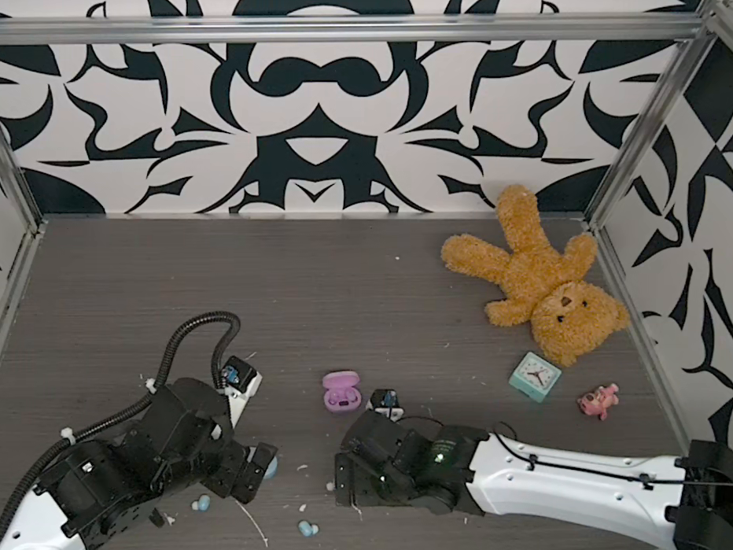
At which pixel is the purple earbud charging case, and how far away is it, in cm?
(340, 386), 98.4 cm
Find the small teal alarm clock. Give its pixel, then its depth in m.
(535, 376), 0.986 m
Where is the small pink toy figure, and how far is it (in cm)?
(597, 401), 94.8 cm
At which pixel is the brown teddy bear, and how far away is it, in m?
(572, 316), 0.983 m
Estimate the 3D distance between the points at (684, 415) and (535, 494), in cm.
66.6
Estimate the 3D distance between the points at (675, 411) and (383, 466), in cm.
66.7
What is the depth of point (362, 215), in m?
1.29
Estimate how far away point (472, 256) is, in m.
1.09
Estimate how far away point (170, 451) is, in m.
0.56
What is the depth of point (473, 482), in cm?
57.0
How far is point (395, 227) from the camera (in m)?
1.29
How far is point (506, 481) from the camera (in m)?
0.55
